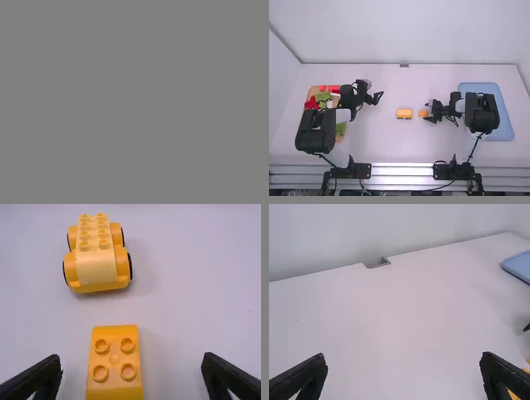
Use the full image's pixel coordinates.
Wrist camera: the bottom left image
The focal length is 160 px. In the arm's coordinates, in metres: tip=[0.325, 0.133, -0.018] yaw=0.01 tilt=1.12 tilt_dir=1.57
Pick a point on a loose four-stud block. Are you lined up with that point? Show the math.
Loose four-stud block: at (114, 368)
Where the gripper would land if lowered straight down: (132, 362)
Error right in the picture ≈ -0.010 m
Error up in the picture ≈ -0.004 m
Picture right, in the arm's axes = (cos(yaw), sin(yaw)) = (cos(0.01), sin(0.01)) = (1.000, 0.010)
Picture up, in the arm's axes = (-sin(yaw), cos(yaw)) = (-0.010, 1.000)
Move = error right · picture right + error up · picture up = -0.010 · (1.000, 0.010) + (-0.004) · (-0.010, 1.000) = (-0.010, -0.004) m
New position = tip + move = (0.325, 0.133) + (-0.010, -0.004) = (0.315, 0.129) m
Length of the move = √((-0.010)² + (-0.004)²) = 0.011 m
Lined up (within 0.02 m)? 0.011 < 0.02, so yes
